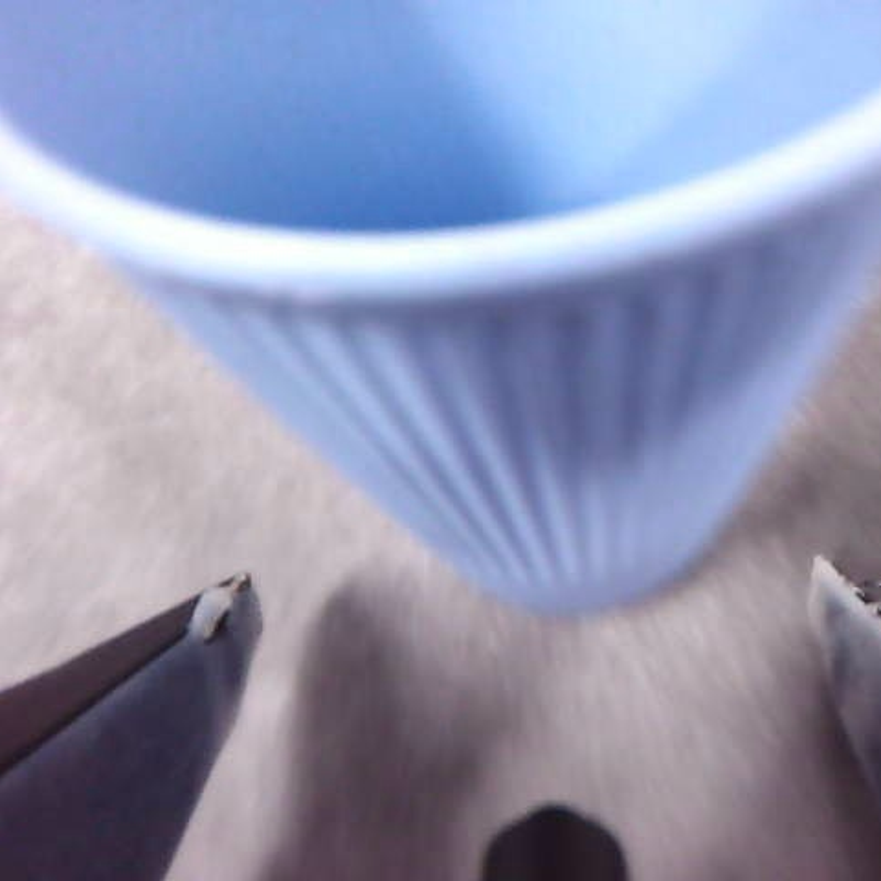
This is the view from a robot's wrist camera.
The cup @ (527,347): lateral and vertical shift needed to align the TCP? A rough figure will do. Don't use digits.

left by one millimetre, up by sixty millimetres

